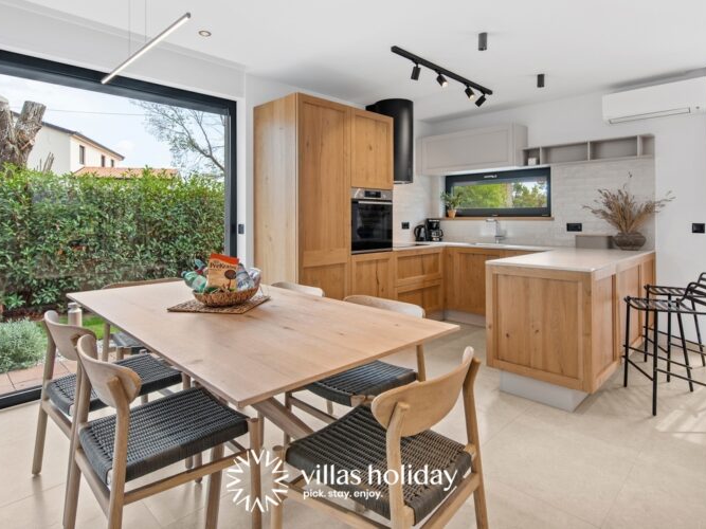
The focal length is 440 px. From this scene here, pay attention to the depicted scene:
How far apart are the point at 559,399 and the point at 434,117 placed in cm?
379

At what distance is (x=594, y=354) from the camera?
8.73 feet

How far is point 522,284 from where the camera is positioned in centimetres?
288

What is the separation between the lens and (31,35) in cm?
262

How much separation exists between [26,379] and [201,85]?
2476 mm

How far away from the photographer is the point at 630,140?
4.30 metres

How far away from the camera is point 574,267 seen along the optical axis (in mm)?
2669

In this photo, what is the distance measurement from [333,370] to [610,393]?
261 centimetres

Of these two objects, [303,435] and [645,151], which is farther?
[645,151]

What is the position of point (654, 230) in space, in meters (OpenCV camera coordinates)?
(2.81, -0.32, 4.14)

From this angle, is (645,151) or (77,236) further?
(645,151)

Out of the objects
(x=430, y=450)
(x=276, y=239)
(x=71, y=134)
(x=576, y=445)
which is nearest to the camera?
(x=430, y=450)

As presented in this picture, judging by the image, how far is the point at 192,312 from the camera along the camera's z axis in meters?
1.83

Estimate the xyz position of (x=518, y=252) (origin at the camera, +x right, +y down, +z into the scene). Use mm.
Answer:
(1672, -123, 4472)

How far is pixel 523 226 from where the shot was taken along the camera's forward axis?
5041 millimetres

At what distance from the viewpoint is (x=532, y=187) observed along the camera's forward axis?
5048 millimetres

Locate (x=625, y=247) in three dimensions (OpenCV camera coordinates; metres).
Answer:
(2.53, -0.16, 4.13)

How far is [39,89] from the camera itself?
2.80 metres

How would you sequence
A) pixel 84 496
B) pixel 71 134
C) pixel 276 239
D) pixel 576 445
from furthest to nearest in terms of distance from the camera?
pixel 276 239 > pixel 71 134 > pixel 576 445 > pixel 84 496

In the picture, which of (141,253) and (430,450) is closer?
(430,450)

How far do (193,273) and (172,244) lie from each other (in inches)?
64.7

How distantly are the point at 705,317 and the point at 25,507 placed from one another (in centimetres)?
507

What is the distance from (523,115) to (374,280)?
8.48ft
